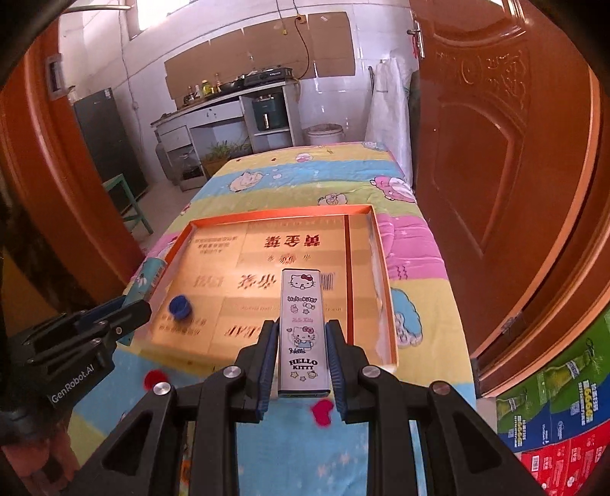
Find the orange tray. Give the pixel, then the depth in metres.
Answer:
[384,290], 0.225 metres

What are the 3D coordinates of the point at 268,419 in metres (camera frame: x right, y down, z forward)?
(-0.030, 0.134, 0.172)

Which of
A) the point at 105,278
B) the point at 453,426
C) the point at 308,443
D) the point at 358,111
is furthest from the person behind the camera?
the point at 358,111

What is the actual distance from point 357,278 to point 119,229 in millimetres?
411

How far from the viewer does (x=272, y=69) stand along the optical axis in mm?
1138

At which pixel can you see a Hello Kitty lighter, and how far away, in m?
[303,332], 0.118 m

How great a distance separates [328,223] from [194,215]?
298mm

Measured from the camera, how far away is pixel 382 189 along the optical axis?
1.302 feet

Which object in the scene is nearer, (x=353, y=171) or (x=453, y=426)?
(x=453, y=426)

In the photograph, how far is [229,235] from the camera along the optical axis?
0.345 meters

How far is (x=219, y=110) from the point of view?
135.8 cm

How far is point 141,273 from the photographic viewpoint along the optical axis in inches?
6.43

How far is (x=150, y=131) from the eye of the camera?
1.901 metres

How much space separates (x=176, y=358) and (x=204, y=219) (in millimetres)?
231

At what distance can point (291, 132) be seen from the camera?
152.0cm

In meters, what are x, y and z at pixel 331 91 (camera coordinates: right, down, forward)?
(0.239, -1.473, 1.558)

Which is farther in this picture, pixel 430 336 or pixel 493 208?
pixel 493 208

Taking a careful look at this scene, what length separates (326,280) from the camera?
26.9 centimetres

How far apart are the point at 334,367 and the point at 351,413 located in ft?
0.087
